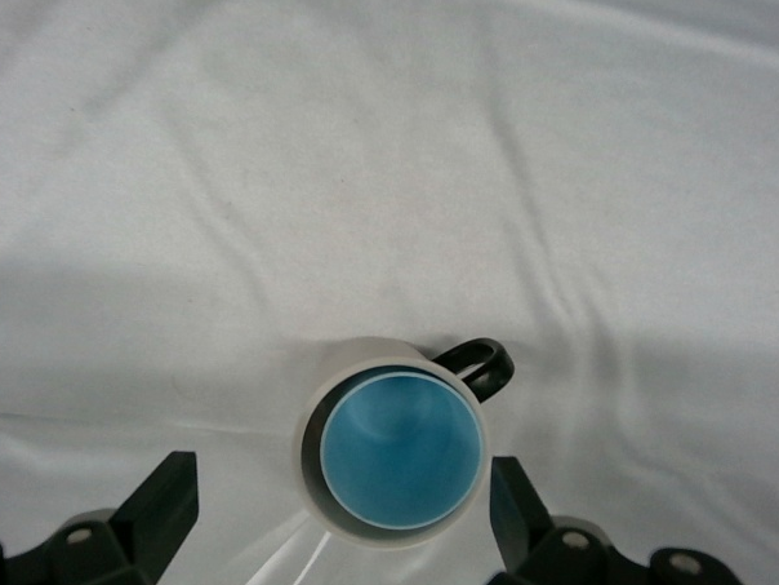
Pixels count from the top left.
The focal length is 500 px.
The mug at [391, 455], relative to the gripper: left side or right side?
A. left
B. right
B
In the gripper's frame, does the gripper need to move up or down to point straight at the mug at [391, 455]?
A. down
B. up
A
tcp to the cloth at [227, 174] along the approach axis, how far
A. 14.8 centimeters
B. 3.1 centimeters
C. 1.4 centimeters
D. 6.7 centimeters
A
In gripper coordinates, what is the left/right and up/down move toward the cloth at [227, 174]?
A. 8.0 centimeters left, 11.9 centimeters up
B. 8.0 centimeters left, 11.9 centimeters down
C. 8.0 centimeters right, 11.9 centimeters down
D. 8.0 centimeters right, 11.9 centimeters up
A
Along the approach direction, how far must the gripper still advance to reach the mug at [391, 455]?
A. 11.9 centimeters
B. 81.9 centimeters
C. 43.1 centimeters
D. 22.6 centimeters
A
